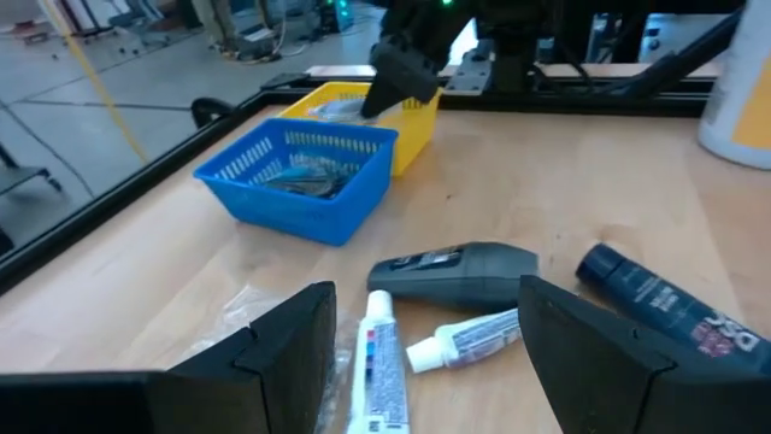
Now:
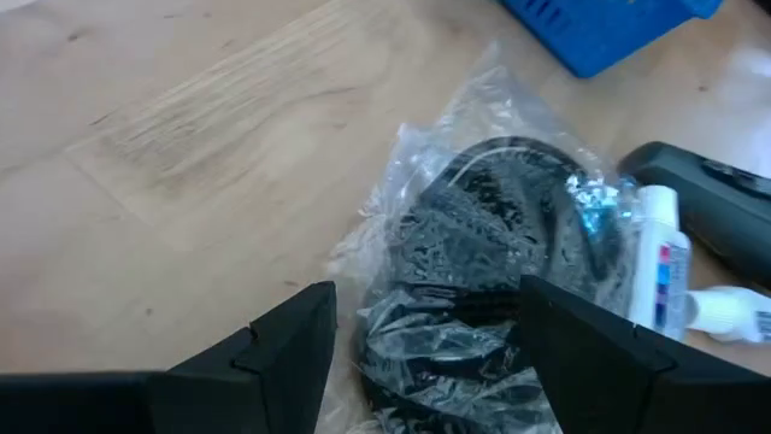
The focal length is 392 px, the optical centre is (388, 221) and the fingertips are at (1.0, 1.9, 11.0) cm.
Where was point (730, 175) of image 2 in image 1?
[407, 263]
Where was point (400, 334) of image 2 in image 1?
out of view
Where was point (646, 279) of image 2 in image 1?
[360, 355]
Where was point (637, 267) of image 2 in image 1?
[356, 349]
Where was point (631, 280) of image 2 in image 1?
[353, 359]
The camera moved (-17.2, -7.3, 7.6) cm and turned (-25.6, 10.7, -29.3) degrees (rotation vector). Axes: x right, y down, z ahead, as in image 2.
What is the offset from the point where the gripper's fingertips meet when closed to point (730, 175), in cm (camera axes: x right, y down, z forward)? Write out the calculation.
Match in image 1: (407, 263)
Lens distortion: small
Without the rotation = (407, 263) rotated by (25.6, -10.7, 29.3) degrees = (357, 74)
Shift in x = 357 - 730 = -373 px
Pixels from centre = 357 - 388 = -31 px
Depth = (focal length × move right - pixels from centre × move ahead) / shift = (392 × (-17.2) - (-31) × 7.6) / (-373) = (-6742.4 - (-235.6)) / (-373) = -6506.8 / (-373) = 17.4 cm
Right of the camera ≈ 15.4 cm
Down from the camera ≈ -2.1 cm
From the fingertips = (right, down, depth) - fingertips = (15.4, -2.1, 17.4) - (1.0, 1.9, 11.0) = (14.4, -4.0, 6.4) cm
Between the fingers? no
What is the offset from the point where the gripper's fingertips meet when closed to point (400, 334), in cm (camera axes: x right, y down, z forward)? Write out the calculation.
Match in image 1: out of view, so can't triangulate
Estimated depth ≈ 12.0 cm
Right of the camera = (x - centre x) × depth / focal length = (400 - 388) × 12.0 / 392 = 0.4 cm
Down from the camera = (y - centre y) × depth / focal length = (334 - 221) × 12.0 / 392 = 3.5 cm
From the fingertips = (right, down, depth) - fingertips = (0.4, 3.5, 12.0) - (1.0, 1.9, 11.0) = (-0.6, 1.6, 1.0) cm
Between the fingers? no
